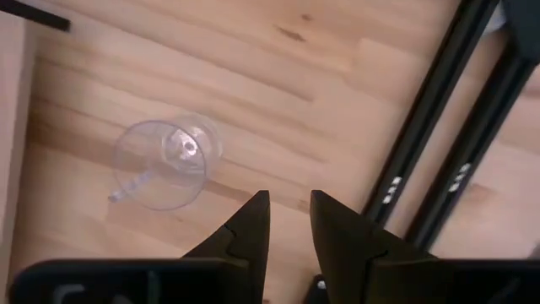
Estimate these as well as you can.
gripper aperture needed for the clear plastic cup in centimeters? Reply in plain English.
11.1 cm
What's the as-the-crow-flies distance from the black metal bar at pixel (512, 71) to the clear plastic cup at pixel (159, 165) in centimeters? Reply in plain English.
About 36.2 cm.
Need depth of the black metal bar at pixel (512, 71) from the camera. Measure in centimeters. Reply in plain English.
The depth is 25.3 cm.
